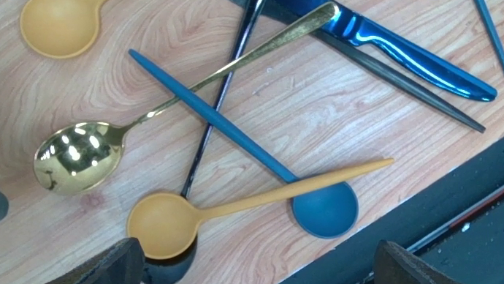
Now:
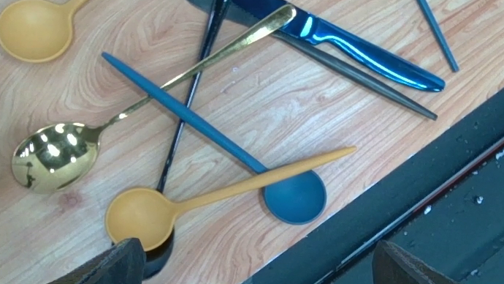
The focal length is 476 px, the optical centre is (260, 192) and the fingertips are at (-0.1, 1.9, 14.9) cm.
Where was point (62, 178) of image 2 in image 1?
[84, 182]
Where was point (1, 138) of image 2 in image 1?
[24, 135]
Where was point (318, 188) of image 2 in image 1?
[350, 200]
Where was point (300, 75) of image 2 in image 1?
[339, 78]
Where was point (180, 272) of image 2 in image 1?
[201, 278]
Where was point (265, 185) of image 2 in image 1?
[294, 196]
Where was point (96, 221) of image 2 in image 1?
[117, 223]
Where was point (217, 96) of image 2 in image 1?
[249, 99]
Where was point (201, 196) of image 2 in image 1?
[226, 204]
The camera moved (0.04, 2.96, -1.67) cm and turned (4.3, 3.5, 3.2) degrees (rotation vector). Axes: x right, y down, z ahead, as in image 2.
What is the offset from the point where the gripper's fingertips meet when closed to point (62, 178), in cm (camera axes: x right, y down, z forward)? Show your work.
In image 1: (84, 182)
Lens distortion: small
Corrected for the turn = (84, 182) rotated by (-4.3, -3.5, -3.2) degrees = (50, 229)
Parallax in y = 229 - 178 = 51 px
Pixels from centre = 229 - 192 = 37 px
Depth = (focal length · move down - pixels from centre · move ahead) / parallax = (476 · 2.96 - 37 · (-1.67)) / 51 = (1408.96 - (-61.79)) / 51 = 1470.75 / 51 = 28.8 cm
Right of the camera = (x - centre x) · depth / focal length = (62 - 260) · 28.8 / 476 = -12.0 cm
Down from the camera = (y - centre y) · depth / focal length = (178 - 192) · 28.8 / 476 = -0.8 cm
From the fingertips = (right, down, depth) - fingertips = (-12.0, -0.8, 28.8) - (-0.1, 1.9, 14.9) = (-11.9, -2.7, 13.9) cm
Is that point where the fingertips would close? no
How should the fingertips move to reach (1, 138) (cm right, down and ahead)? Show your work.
In image 1: (24, 135)
Lens distortion: small
Corrected for the turn = (24, 135) rotated by (-4.3, -3.5, -3.2) degrees = (-14, 184)
Parallax in y = 184 - 138 = 46 px
Pixels from centre = 184 - 192 = -8 px
Depth = (focal length · move down - pixels from centre · move ahead) / parallax = (476 · 2.96 - (-8) · (-1.67)) / 46 = (1408.96 - 13.36) / 46 = 1395.6 / 46 = 30.3 cm
Right of the camera ≈ -16.6 cm
Down from the camera ≈ -3.5 cm
From the fingertips = (right, down, depth) - fingertips = (-16.6, -3.5, 30.3) - (-0.1, 1.9, 14.9) = (-16.5, -5.4, 15.4) cm
Is that point where the fingertips would close? no
